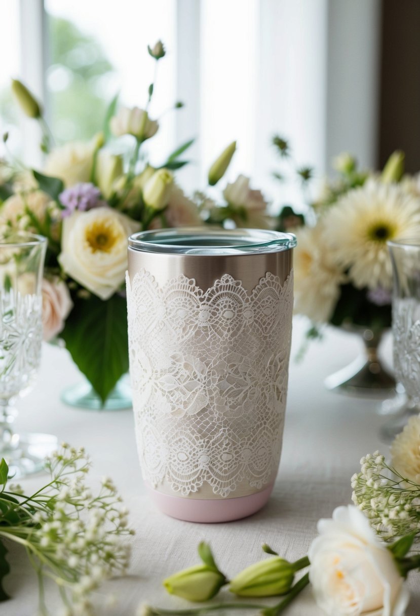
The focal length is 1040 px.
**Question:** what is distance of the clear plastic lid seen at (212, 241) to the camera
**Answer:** It's 64.6 centimeters away.

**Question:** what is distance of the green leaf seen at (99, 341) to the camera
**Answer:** It's 75.8 centimeters away.

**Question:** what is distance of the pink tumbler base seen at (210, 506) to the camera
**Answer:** It's 60.5 centimeters away.

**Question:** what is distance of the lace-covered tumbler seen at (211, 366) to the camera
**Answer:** It's 58.4 centimeters away.

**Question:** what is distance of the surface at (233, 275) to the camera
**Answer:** It's 57.8 centimeters away.

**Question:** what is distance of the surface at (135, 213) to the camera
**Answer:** It's 77.6 centimeters away.

